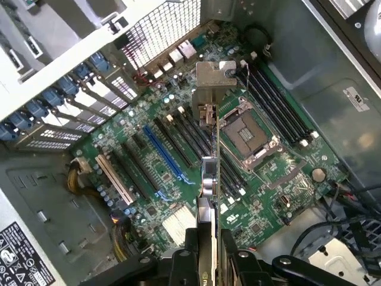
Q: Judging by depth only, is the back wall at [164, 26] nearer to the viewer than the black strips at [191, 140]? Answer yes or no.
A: Yes
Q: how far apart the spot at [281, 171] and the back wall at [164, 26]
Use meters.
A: 0.254
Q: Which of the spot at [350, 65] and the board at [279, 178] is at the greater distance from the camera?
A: board at [279, 178]
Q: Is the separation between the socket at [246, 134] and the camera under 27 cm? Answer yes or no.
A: No
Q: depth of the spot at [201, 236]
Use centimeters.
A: 12.4
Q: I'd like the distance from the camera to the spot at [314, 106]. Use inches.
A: 12.7
